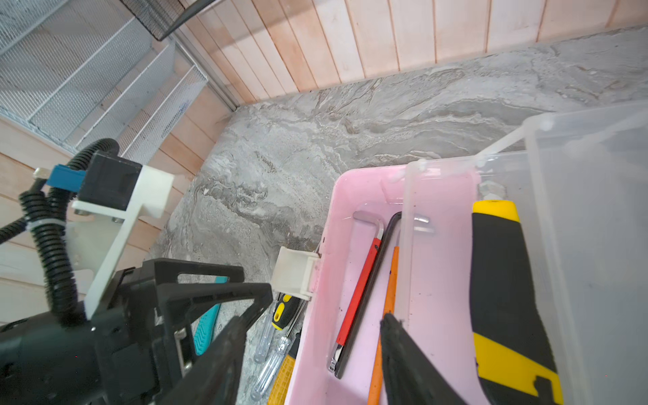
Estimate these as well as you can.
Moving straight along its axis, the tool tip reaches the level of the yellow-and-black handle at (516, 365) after 0.015m.
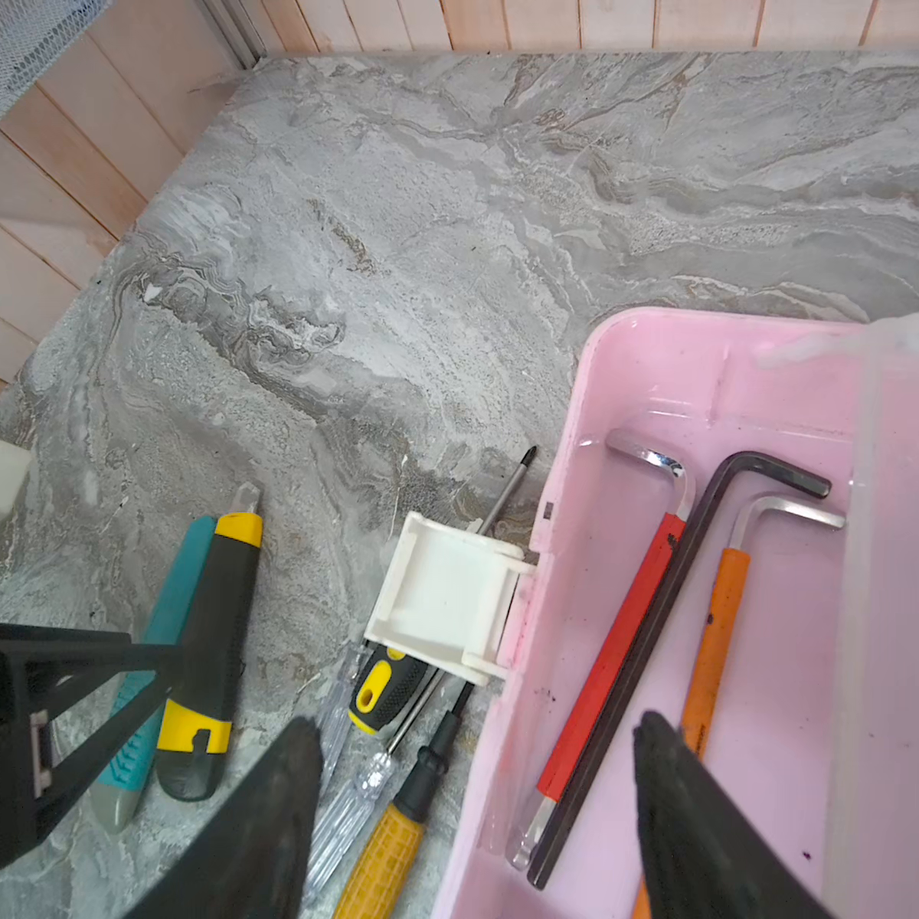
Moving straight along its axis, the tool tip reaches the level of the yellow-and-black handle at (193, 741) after 0.112m.
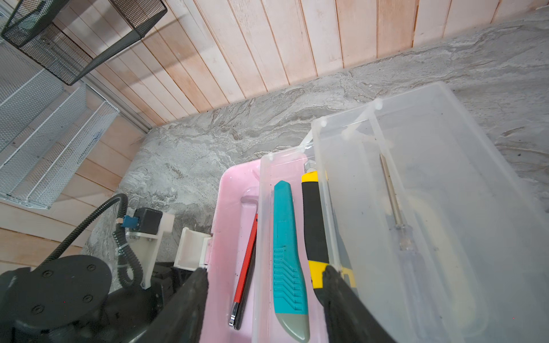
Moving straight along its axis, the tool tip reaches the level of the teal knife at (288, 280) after 0.062m.
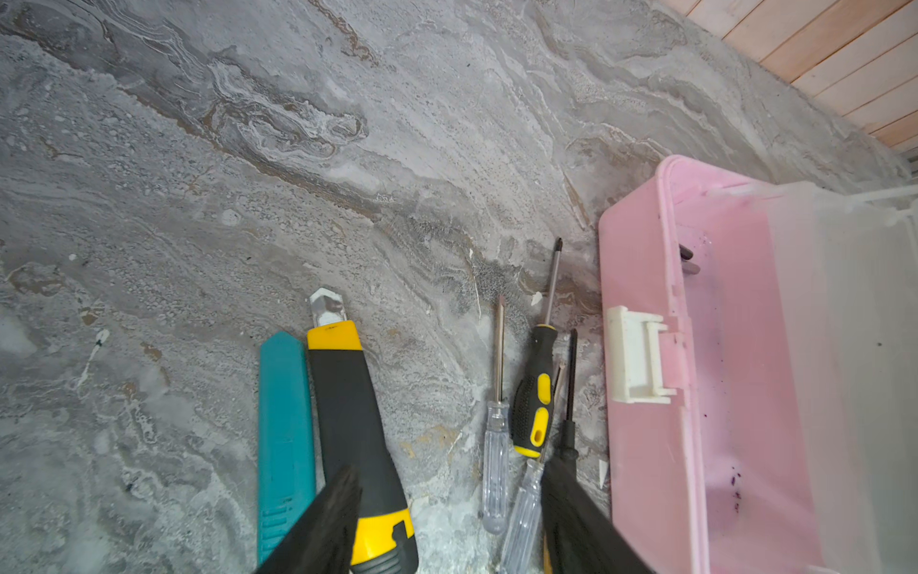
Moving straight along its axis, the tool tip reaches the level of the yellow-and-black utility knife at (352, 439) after 0.072m.
